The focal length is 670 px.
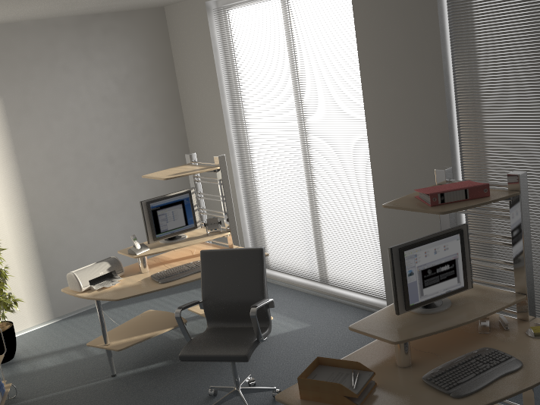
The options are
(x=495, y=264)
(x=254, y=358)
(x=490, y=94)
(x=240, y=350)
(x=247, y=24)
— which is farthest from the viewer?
(x=247, y=24)

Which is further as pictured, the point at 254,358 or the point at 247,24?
the point at 247,24

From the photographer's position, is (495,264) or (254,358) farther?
(254,358)

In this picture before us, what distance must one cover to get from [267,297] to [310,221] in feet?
6.01

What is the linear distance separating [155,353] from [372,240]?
2.12 meters

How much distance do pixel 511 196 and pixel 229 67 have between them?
13.3 feet

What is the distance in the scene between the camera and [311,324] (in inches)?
233

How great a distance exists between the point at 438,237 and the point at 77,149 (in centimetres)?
442

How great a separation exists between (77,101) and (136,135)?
2.44 ft

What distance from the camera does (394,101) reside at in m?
5.19

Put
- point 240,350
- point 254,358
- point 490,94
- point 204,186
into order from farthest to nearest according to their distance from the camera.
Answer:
point 204,186, point 254,358, point 490,94, point 240,350

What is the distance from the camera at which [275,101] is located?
640 cm

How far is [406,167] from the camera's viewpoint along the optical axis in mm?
5266

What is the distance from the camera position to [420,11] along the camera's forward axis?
4.79 meters

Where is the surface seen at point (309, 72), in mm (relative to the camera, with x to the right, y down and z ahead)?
(350, -1145, 5927)

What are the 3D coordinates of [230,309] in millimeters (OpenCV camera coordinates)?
(-284, 759, 4787)

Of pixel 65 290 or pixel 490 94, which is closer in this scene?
pixel 490 94

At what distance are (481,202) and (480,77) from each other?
1.50m

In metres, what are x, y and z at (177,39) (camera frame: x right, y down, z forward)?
(-1.02, -1.78, 7.33)

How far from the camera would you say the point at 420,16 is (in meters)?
4.81

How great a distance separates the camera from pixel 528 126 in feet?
14.6

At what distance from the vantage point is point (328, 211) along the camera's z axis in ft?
20.5

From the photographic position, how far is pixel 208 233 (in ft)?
19.3
